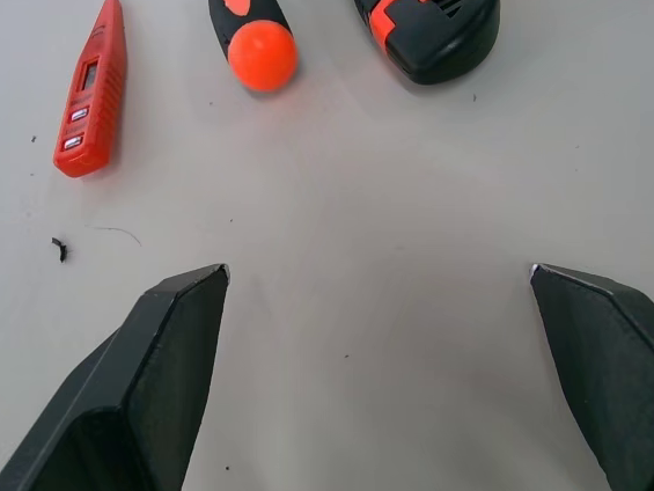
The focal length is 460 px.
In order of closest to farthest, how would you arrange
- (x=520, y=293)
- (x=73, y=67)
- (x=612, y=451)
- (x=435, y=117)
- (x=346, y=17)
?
(x=612, y=451), (x=520, y=293), (x=435, y=117), (x=346, y=17), (x=73, y=67)

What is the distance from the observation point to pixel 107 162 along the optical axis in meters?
0.164

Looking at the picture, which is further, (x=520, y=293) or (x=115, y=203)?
(x=115, y=203)

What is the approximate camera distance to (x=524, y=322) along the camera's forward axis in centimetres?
9.9

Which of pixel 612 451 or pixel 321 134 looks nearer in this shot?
pixel 612 451

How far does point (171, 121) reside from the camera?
0.165 metres

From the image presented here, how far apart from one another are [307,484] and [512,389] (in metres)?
0.048

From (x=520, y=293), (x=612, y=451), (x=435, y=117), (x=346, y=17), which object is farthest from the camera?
(x=346, y=17)

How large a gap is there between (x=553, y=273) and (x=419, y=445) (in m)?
0.045

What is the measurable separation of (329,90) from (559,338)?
0.100 meters

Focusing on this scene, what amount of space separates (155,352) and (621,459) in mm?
73

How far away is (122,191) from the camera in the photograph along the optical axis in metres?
0.156

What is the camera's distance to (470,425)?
0.303 feet

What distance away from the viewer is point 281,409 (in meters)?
0.105

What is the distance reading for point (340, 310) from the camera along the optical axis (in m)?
0.112

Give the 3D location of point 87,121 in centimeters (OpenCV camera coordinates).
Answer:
(-8.4, -4.4, 16.4)

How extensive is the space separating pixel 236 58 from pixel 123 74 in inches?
2.67

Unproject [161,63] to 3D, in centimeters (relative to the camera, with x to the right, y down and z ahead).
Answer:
(-6.5, -7.1, 18.3)

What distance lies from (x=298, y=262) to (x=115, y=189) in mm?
77

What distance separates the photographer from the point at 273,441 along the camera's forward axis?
10.2 centimetres

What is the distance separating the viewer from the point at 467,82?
0.132 metres

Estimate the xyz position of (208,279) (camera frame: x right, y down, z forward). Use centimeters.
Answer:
(-2.4, 0.7, 9.5)

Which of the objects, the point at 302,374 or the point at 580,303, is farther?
the point at 302,374
